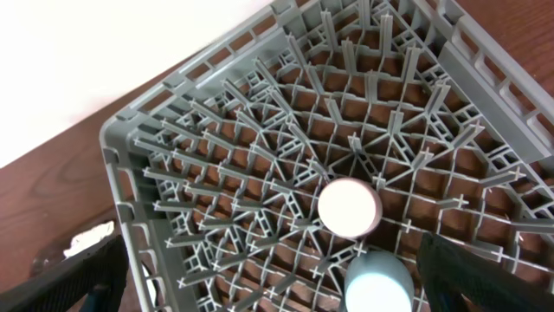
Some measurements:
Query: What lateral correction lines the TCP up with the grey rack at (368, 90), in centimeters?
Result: Right 11.9 cm
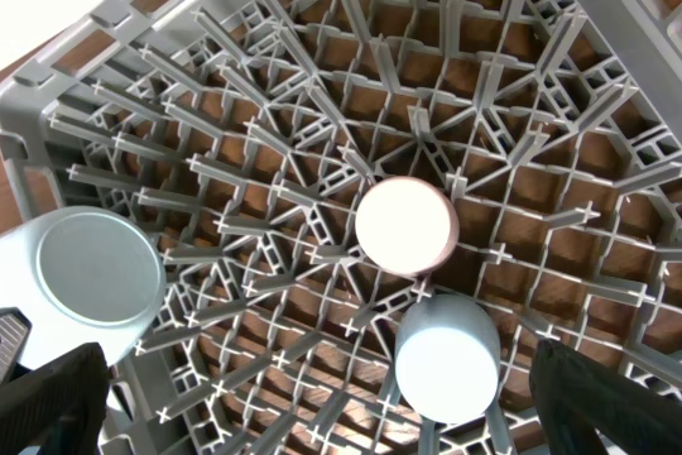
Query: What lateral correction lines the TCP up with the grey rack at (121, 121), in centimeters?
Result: Left 21.0 cm
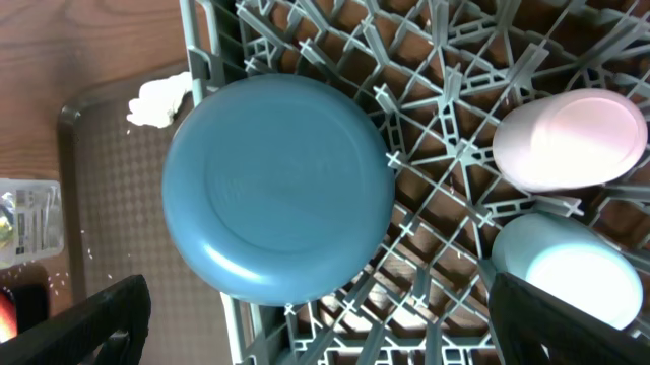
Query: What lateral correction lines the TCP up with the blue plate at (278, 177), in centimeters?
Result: Left 3.3 cm
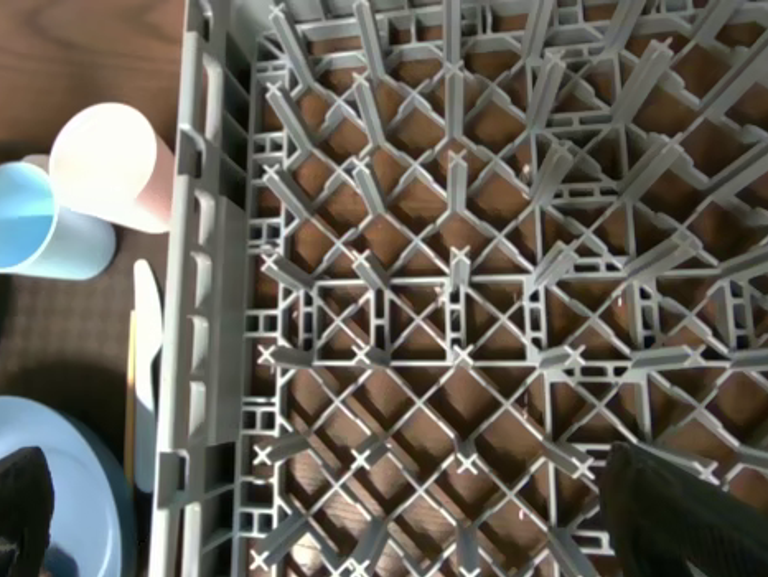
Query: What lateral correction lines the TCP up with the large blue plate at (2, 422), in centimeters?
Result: Left 24.3 cm
